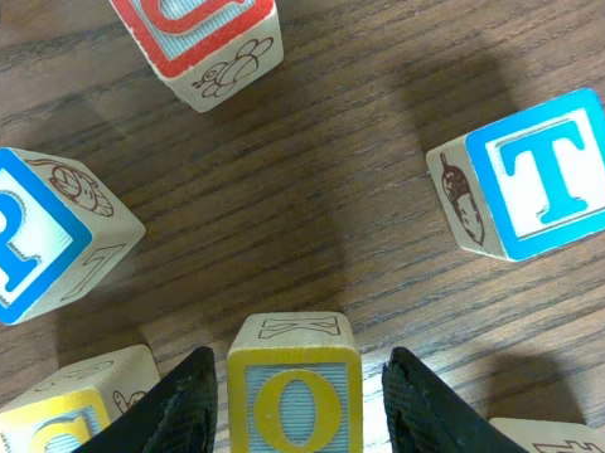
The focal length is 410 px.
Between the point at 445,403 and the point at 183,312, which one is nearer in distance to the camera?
the point at 445,403

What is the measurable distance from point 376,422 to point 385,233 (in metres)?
0.056

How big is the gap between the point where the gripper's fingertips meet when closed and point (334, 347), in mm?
13

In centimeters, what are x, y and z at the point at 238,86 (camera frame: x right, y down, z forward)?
(-1.8, -3.9, 11.4)

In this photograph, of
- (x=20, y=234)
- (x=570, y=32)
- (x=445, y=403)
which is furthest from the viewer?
(x=570, y=32)

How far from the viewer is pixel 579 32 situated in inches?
4.60

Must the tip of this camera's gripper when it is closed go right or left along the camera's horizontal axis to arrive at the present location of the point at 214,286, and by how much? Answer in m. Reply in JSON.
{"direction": "left", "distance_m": 0.024}

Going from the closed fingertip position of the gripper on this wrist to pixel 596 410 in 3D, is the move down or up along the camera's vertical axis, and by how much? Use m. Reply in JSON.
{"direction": "down", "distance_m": 0.021}

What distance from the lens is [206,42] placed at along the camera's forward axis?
8.8 centimetres

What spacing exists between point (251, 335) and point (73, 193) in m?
0.055

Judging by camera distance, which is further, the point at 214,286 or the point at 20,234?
the point at 214,286

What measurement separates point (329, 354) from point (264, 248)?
41 mm

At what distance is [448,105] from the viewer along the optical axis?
0.118 meters

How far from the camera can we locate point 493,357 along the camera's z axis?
121 millimetres

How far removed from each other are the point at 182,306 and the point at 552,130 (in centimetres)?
10.5

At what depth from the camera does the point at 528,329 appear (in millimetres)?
120

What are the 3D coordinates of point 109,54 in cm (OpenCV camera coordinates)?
(-5.7, -5.0, 11.8)

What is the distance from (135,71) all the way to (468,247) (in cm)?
10.7

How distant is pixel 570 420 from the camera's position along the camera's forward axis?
0.397 ft

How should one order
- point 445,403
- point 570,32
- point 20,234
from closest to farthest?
point 445,403, point 20,234, point 570,32

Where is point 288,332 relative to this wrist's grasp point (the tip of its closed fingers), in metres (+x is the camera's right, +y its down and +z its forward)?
(-0.001, -0.008, 0.005)

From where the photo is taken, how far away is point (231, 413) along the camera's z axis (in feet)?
0.297

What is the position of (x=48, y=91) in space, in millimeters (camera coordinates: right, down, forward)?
(-75, -40, 119)

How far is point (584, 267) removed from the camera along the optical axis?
0.119 m

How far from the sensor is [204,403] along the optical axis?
0.086 metres

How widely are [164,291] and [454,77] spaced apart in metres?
0.105

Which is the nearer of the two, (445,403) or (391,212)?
(445,403)
